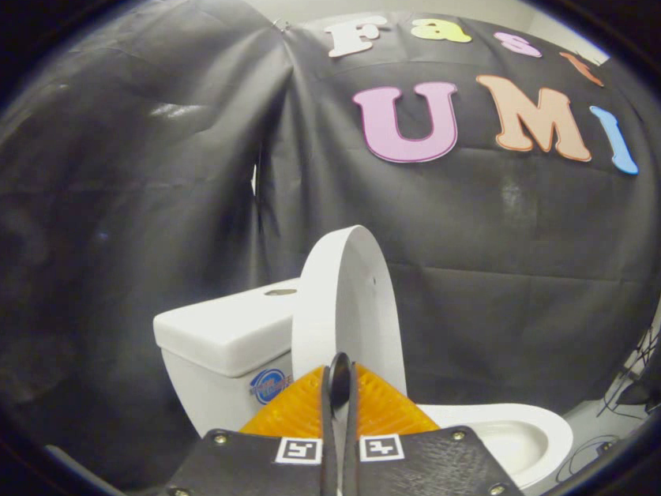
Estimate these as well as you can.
can see the tank	Yep.
